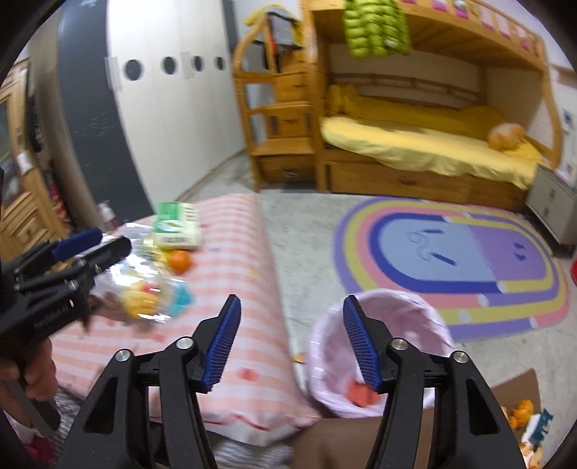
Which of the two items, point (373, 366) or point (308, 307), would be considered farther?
point (308, 307)

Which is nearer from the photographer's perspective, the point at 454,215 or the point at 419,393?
the point at 419,393

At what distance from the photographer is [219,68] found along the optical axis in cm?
162.3

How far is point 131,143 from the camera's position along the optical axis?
1009 millimetres

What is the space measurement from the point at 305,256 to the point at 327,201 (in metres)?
0.481

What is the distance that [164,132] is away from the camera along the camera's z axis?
49.56 inches

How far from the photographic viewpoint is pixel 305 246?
3.252 ft

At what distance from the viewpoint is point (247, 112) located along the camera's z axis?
3.847 feet

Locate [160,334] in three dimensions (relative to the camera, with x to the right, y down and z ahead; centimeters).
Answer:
(-16.6, 11.3, 23.1)

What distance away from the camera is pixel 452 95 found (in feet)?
5.204

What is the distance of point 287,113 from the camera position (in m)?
1.406

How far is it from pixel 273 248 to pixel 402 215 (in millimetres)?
703

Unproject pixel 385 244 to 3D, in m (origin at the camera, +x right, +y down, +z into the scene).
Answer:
(0.420, -0.006, 0.933)

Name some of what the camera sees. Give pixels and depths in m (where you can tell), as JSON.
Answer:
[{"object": "mat", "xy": [231, 289]}, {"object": "red scrap", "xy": [361, 393], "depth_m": 0.420}, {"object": "pink liner", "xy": [330, 347], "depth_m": 0.406}, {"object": "cardboard box", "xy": [518, 388]}]

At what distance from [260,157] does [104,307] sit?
1.348 meters

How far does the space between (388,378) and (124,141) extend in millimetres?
1534

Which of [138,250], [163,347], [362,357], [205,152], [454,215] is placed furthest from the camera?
[205,152]

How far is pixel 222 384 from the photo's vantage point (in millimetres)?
184
